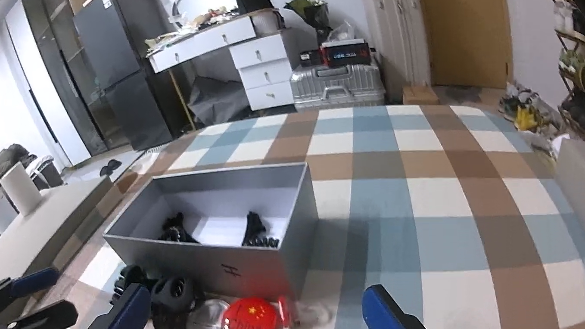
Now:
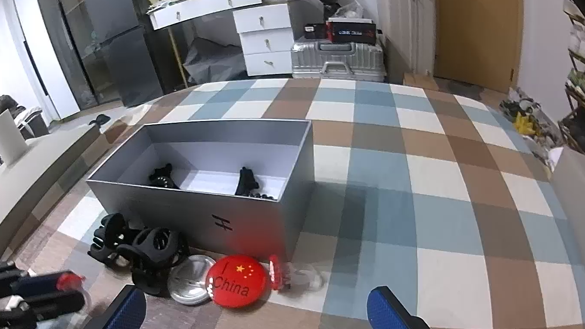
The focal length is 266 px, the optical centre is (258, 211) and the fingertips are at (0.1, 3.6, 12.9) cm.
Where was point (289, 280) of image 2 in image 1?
[298, 317]
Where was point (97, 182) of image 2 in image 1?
[113, 237]
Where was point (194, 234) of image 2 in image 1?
[207, 281]
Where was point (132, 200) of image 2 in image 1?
[148, 253]
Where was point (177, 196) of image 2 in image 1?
[188, 249]
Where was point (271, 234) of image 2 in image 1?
[278, 276]
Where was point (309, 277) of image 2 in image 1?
[317, 313]
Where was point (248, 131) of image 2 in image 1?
[250, 178]
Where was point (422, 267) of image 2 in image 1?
[427, 291]
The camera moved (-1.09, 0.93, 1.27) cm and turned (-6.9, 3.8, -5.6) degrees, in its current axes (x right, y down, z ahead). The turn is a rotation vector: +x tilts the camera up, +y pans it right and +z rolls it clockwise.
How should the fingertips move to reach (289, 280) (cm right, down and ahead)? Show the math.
In image 1: (298, 317)
Lens distortion: too large to triangulate
Estimated depth ≈ 17.7 cm
Right of the camera = (x - centre x) * depth / focal length = (289 - 258) * 17.7 / 266 = 2.1 cm
Down from the camera = (y - centre y) * depth / focal length = (280 - 211) * 17.7 / 266 = 4.6 cm
Offset = (right, down, depth) - fingertips = (2.1, 4.6, 17.7) - (0.1, 3.6, 12.9) = (2.0, 1.0, 4.8) cm
Between the fingers? no
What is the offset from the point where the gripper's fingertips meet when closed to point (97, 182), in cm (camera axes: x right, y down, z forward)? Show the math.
In image 1: (113, 237)
Lens distortion: too large to triangulate
Estimated depth ≈ 19.8 cm
Right of the camera ≈ -13.9 cm
Down from the camera ≈ -2.4 cm
Offset = (right, down, depth) - fingertips = (-13.9, -2.4, 19.8) - (0.1, 3.6, 12.9) = (-14.0, -6.0, 6.9) cm
Between the fingers? no
